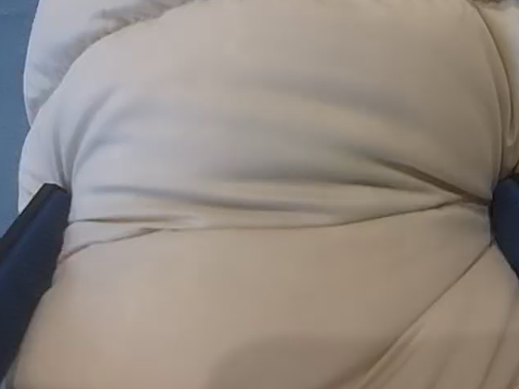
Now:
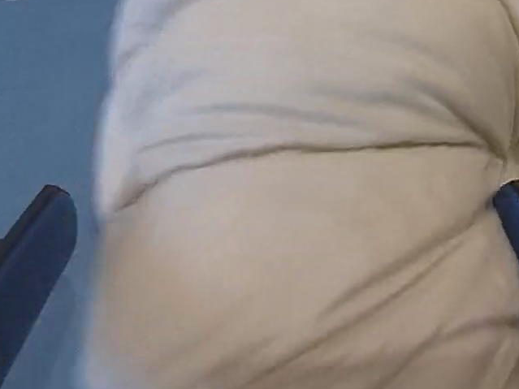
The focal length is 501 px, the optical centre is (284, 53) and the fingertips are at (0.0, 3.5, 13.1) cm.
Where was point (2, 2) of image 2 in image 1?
out of view
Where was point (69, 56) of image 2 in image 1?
[8, 90]
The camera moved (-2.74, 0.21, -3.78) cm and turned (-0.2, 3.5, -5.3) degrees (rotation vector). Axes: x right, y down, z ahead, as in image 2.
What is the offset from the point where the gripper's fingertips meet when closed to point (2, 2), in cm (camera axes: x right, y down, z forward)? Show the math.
In image 1: out of view, so can't triangulate
Estimated depth ≈ 23.5 cm
Right of the camera ≈ -15.0 cm
Down from the camera ≈ -2.7 cm
From the fingertips = (right, down, depth) − fingertips = (-15.0, -2.7, 23.5) − (0.0, 3.5, 13.1) = (-15.0, -6.2, 10.4) cm
Is that point where the fingertips would close? no
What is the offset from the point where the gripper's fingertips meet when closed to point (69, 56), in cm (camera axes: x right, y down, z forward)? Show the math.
In image 1: (8, 90)
Lens distortion: too large to triangulate
Estimated depth ≈ 21.5 cm
Right of the camera ≈ -9.9 cm
Down from the camera ≈ 0.1 cm
From the fingertips = (right, down, depth) − fingertips = (-9.9, 0.1, 21.5) − (0.0, 3.5, 13.1) = (-9.9, -3.4, 8.4) cm
Is that point where the fingertips would close? no
